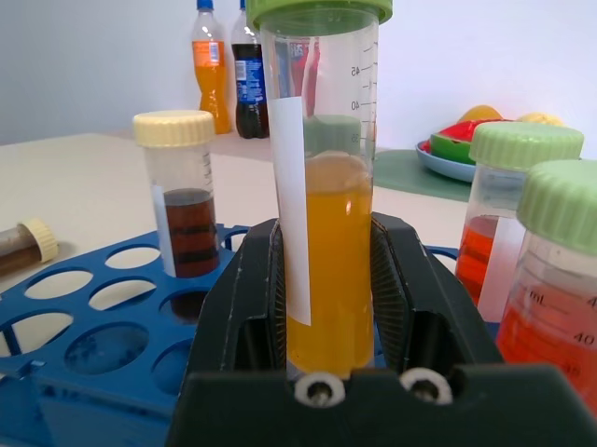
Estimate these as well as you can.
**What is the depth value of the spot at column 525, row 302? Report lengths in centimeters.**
9.2

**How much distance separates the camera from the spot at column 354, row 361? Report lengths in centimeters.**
10.3

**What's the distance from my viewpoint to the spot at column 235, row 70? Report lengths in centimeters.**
68.1

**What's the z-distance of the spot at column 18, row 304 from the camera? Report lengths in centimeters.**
15.3

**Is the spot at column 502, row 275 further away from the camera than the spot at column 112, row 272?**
No.

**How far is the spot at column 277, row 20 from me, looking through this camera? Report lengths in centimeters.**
7.6

